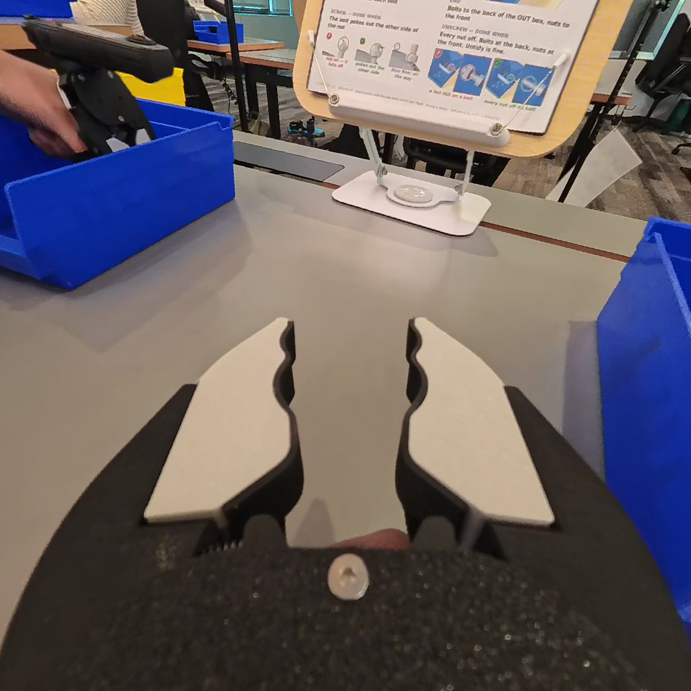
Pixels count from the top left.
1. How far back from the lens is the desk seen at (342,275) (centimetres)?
Approx. 37.4 cm
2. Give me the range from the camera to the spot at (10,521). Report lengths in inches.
Approx. 7.3 in
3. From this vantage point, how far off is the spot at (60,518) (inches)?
Approx. 7.4 in
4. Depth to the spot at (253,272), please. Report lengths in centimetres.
Approx. 36.8 cm
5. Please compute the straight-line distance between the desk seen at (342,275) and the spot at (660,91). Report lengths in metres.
Approx. 6.393 m
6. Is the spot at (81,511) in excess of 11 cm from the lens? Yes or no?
No
